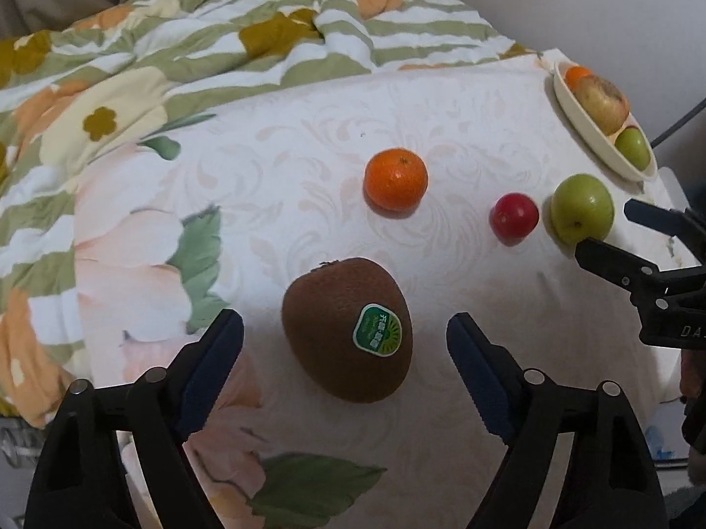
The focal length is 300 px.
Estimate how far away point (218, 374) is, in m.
0.083
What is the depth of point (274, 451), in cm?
11.4
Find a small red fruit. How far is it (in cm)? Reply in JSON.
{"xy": [515, 214], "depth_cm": 16.5}
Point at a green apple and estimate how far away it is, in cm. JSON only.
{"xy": [581, 202], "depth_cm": 15.6}
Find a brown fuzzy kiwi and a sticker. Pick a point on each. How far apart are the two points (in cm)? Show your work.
Brown fuzzy kiwi: at (325, 302), depth ≈ 11.0 cm
Sticker: at (379, 331), depth ≈ 10.8 cm
Offset in the image plane ≈ 2.3 cm
Depth offset = 11.0 − 10.8 = 0.2 cm
Distance = √(offset in the image plane² + depth offset²) = √(2.3² + 0.2²) = 2.3 cm
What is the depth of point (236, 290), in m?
0.145
